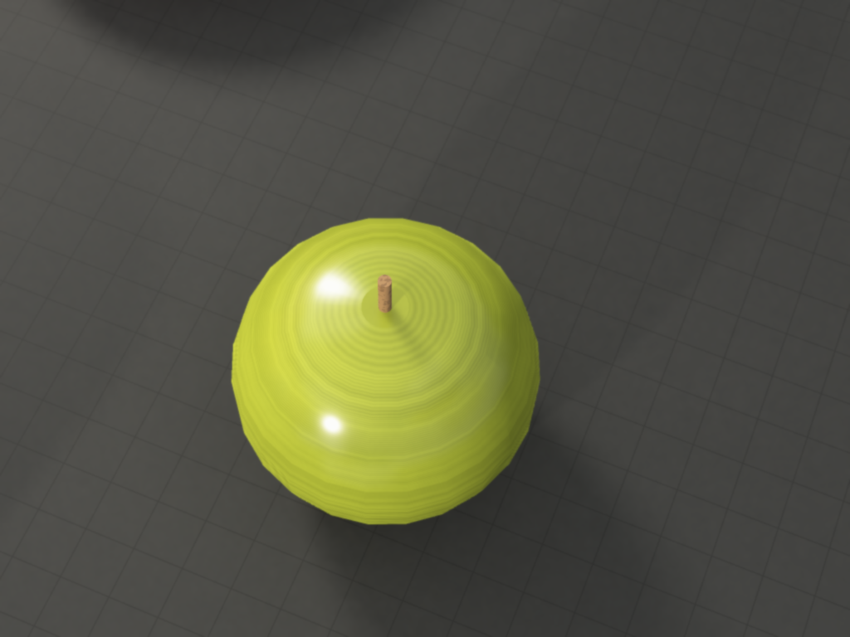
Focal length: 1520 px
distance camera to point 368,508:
29 cm
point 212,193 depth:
36 cm
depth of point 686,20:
38 cm
